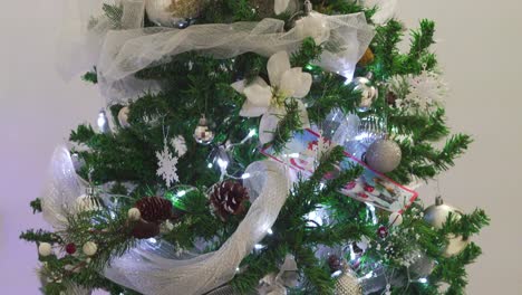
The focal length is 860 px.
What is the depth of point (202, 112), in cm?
152.5
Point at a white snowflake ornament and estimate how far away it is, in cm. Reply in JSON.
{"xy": [418, 92], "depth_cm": 156.3}
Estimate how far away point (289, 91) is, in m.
1.45
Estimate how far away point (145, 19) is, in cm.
160.0
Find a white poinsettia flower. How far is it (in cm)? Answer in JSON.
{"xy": [274, 95], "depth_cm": 146.3}
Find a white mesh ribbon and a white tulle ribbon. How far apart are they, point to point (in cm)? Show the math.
White mesh ribbon: pixel (225, 45), depth ≈ 148.4 cm
White tulle ribbon: pixel (60, 189), depth ≈ 156.3 cm
Difference in the image plane ≈ 39.6 cm
Depth difference = 156.3 - 148.4 = 7.9 cm
Distance = √(difference in the image plane² + depth difference²) = √(39.6² + 7.9²) = 40.4 cm
